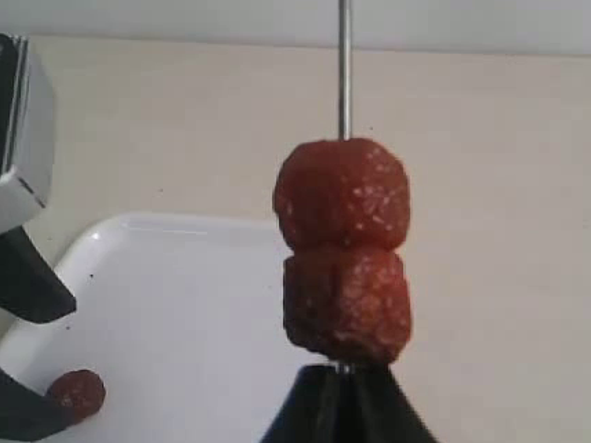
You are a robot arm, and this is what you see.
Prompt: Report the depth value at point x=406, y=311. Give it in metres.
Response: about 0.111 metres

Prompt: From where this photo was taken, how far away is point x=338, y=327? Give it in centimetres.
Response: about 10.4 centimetres

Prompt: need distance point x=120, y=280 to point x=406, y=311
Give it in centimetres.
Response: about 30.4 centimetres

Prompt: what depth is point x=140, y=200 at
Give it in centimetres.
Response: about 44.4 centimetres

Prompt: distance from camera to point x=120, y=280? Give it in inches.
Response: about 15.4 inches

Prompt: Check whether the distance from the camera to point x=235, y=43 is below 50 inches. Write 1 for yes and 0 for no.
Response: 1

